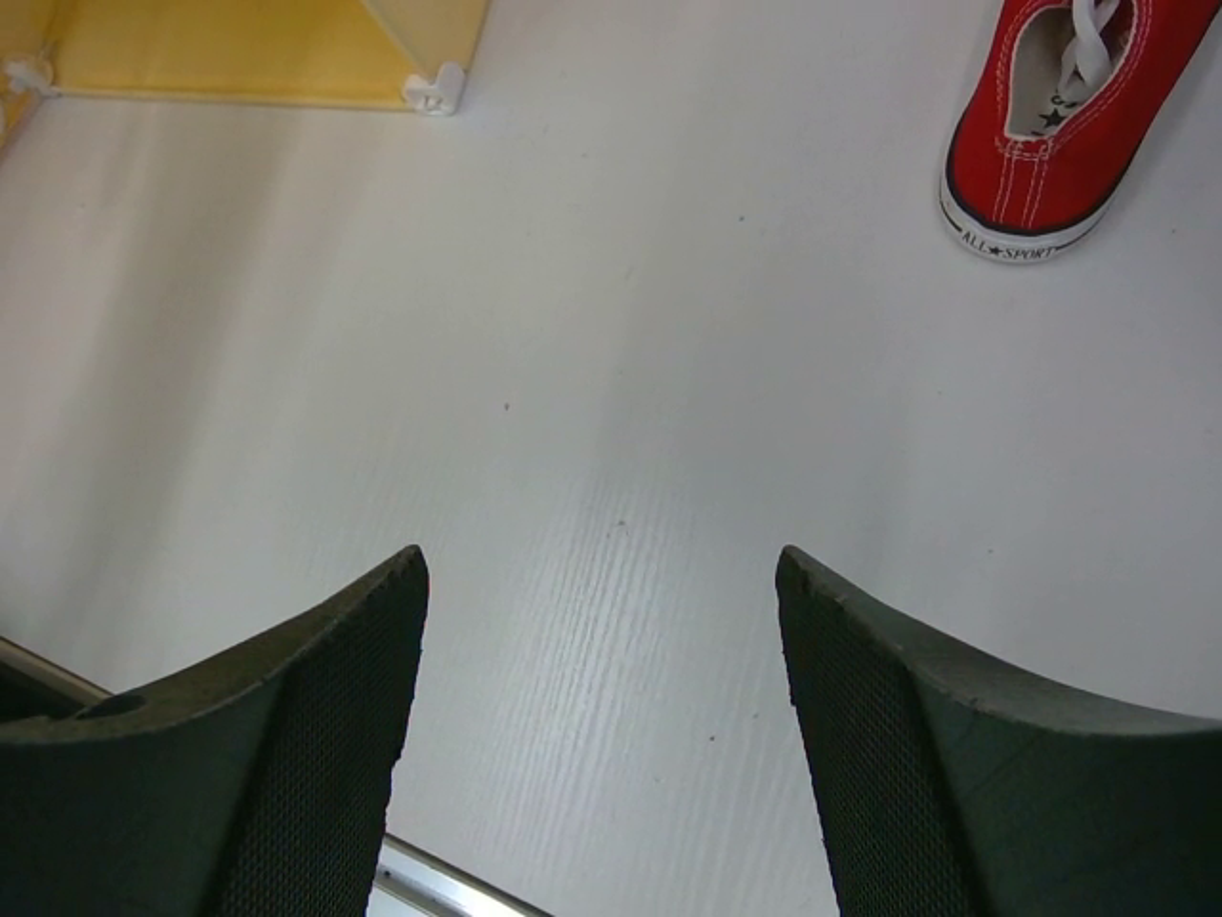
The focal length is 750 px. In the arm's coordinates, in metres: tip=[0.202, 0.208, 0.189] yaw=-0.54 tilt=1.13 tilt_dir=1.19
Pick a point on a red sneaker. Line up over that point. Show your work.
Red sneaker: at (1079, 77)
Where the gripper would land: (735, 605)
Gap right in the picture ≈ 0.141 m
Gap up in the picture ≈ 0.180 m
Picture right, in the arm's axes = (cos(yaw), sin(yaw)) = (cos(-0.54), sin(-0.54)) = (0.858, -0.514)
Picture up, in the arm's axes = (-sin(yaw), cos(yaw)) = (0.514, 0.858)
Move = gap right × picture right + gap up × picture up = 0.141 × (0.858, -0.514) + 0.180 × (0.514, 0.858) = (0.213, 0.082) m
Target = tip + move = (0.202, 0.208) + (0.213, 0.082) = (0.415, 0.290) m
Distance to move = √(0.213² + 0.082²) = 0.228 m
Already lined up (within 0.02 m)? 0.228 ≥ 0.02, so no
